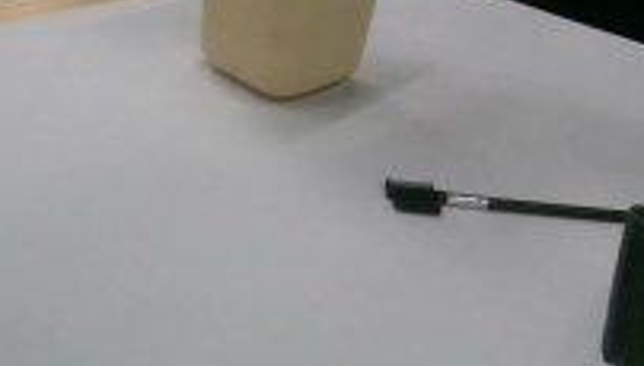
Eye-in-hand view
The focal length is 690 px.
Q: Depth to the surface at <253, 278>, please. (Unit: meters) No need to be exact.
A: 0.28 m
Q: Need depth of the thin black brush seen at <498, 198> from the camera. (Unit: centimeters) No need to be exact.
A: 35 cm
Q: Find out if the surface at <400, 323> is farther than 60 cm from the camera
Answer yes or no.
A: No
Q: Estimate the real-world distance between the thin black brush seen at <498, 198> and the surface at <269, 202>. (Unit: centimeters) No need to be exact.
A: 11 cm
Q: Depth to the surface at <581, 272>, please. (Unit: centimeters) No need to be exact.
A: 32 cm
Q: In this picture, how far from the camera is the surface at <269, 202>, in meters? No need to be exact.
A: 0.32 m
